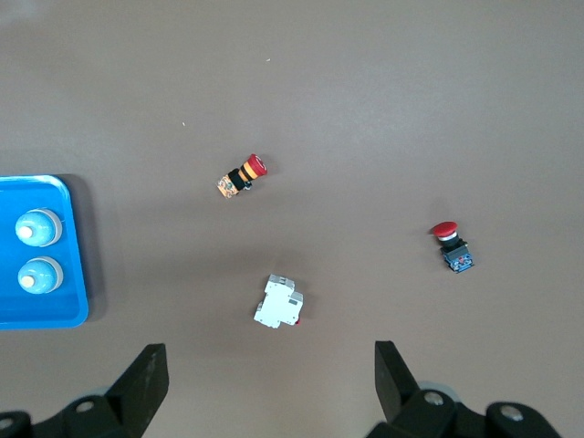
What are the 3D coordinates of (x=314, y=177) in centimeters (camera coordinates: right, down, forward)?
(3.3, -7.0, 57.2)

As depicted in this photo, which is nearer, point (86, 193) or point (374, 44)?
point (374, 44)

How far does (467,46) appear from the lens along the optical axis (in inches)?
20.71

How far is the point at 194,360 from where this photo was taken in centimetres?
64.3

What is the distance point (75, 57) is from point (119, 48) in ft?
0.244

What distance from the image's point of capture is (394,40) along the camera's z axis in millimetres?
529

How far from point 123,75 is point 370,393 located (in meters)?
0.688

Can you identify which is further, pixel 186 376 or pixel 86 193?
pixel 186 376

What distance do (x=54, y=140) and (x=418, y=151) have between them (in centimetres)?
59.4

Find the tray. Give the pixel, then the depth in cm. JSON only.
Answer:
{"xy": [78, 274], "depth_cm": 58.8}

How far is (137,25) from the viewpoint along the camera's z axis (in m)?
0.540

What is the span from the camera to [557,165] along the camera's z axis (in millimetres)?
552

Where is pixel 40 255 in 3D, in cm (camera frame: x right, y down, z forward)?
(-44.4, 6.1, 61.3)

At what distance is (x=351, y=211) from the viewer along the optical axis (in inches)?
22.85

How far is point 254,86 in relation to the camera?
55.0 centimetres

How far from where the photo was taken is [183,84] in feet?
1.815

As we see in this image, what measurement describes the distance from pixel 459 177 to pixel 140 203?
526mm
